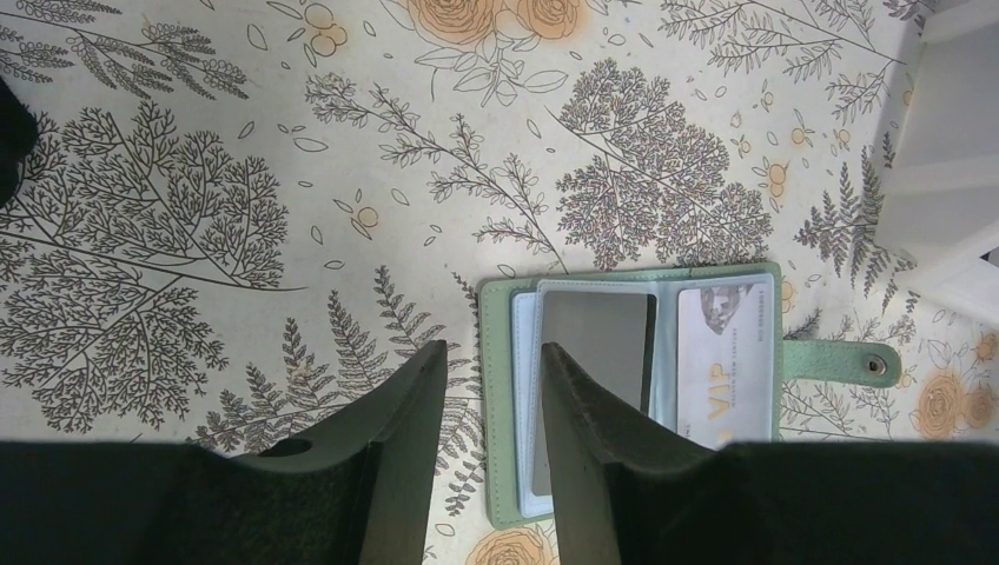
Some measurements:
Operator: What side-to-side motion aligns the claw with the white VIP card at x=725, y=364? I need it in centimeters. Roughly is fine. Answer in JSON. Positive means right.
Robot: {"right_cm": 11}
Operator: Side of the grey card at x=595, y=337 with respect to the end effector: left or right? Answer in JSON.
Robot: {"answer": "right"}
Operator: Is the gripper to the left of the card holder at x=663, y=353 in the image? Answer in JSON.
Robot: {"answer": true}
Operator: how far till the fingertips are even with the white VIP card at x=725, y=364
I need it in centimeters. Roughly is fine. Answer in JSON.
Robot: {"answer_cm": 4}
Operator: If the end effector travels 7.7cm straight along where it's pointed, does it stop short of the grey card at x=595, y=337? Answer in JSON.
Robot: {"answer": false}
